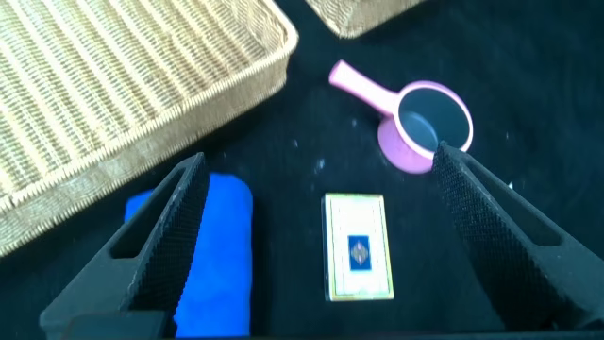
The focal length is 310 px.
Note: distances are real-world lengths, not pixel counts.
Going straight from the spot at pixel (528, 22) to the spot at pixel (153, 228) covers 61.5cm.
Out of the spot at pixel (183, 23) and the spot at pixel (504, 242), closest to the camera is the spot at pixel (504, 242).
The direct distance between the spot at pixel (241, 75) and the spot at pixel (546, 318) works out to 25.7cm.
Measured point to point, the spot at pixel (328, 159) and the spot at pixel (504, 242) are 25.1cm apart.
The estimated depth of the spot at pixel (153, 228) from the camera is 8.5cm.
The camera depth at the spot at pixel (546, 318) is 6.8cm.
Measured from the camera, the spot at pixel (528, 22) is 47.5cm away.
